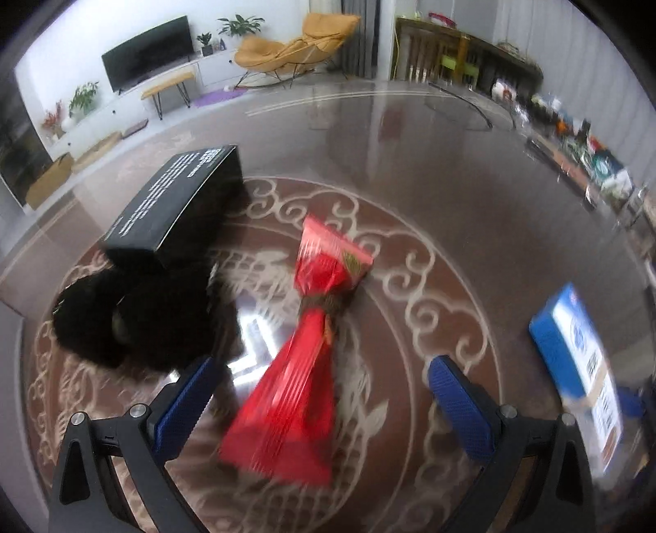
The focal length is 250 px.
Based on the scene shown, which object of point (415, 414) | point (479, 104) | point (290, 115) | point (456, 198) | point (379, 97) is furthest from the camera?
point (479, 104)

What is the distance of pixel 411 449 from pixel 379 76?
2554 millimetres

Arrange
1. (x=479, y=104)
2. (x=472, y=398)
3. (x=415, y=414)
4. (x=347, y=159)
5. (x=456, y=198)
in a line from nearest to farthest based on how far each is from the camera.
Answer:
(x=472, y=398)
(x=415, y=414)
(x=456, y=198)
(x=347, y=159)
(x=479, y=104)

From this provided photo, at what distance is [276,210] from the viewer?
0.530ft

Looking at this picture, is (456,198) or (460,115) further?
(460,115)

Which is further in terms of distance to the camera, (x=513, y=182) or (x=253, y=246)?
(x=513, y=182)

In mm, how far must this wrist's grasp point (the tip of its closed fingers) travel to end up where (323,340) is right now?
41

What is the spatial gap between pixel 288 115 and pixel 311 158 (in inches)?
4.15

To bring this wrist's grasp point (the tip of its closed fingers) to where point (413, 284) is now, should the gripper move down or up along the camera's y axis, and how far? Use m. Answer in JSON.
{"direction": "up", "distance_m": 0.035}

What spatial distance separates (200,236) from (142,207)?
0.043m

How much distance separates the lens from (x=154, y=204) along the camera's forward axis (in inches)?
4.58

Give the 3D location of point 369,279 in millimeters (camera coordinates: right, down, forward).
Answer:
(26, -2, 135)

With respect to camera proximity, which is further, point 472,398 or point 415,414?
point 415,414

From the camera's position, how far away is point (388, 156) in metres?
0.194

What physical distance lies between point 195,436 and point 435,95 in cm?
50.2

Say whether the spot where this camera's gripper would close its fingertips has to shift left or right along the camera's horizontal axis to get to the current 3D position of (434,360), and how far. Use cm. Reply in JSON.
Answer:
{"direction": "right", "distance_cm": 5.3}

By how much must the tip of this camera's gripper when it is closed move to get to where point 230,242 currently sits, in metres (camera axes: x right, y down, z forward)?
(-0.056, -0.061, 0.019)

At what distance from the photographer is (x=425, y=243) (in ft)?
0.482

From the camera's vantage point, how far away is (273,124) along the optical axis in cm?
22.8

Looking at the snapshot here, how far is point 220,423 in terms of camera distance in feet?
0.325

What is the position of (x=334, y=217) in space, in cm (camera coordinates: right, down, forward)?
(0.8, -4.2, 15.7)

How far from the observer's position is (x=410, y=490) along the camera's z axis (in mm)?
82

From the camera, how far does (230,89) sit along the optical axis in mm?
1581

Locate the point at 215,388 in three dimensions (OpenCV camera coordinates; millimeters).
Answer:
(-49, 48, 103)

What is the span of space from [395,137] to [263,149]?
12.9 centimetres

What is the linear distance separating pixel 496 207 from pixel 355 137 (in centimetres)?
14.4

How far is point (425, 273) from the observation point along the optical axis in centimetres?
13.7
